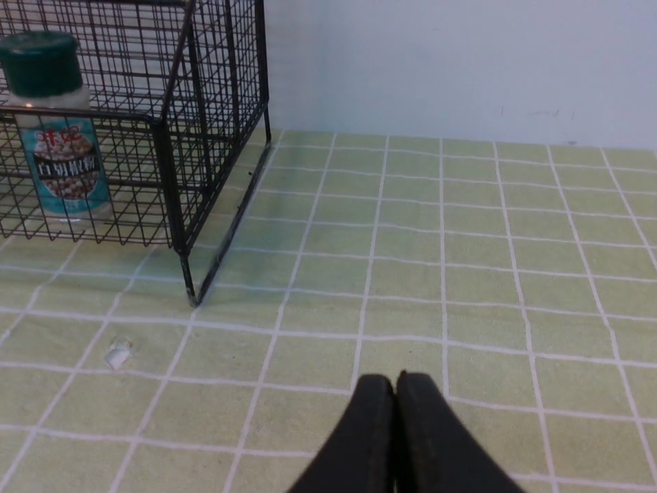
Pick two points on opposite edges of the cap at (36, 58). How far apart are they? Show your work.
Physical size ≈ 3.5 cm
Edges: (33, 31), (42, 97)
Size in pixels = √((42 - 33)² + (97 - 31)²) = 67 px
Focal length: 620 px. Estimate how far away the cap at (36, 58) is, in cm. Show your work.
Distance = focal length × physical size / size in pixels = 620 × 3.5 / 67 = 32.4 cm
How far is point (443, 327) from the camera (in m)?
0.369
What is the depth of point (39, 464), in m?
0.286
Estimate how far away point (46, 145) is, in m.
0.339
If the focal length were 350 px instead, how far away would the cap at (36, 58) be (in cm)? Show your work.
Distance = focal length × physical size / size in pixels = 350 × 3.5 / 67 = 18.3 cm
